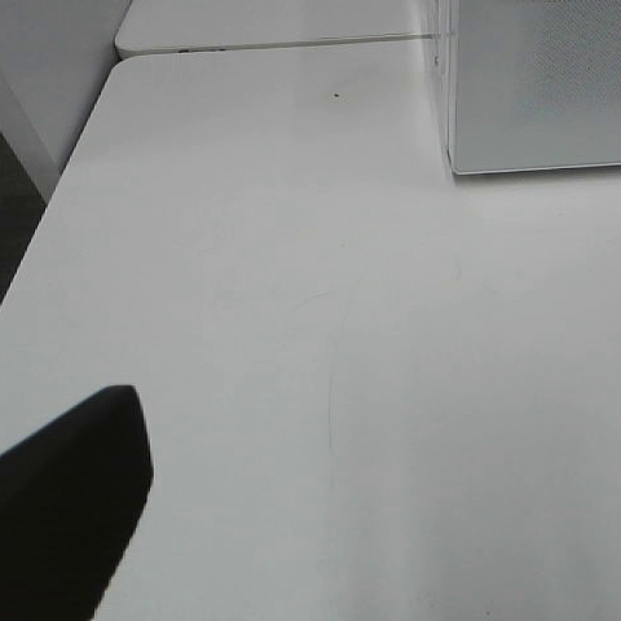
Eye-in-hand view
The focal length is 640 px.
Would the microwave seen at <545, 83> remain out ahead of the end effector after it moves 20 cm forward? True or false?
True
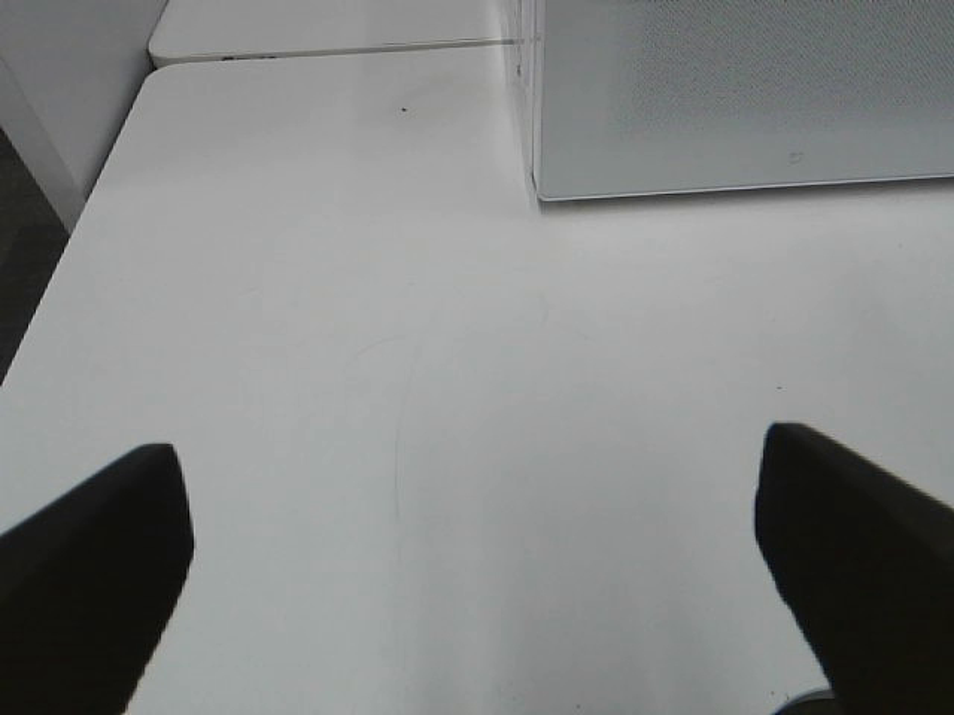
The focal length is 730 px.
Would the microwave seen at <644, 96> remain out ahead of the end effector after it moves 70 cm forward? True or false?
False
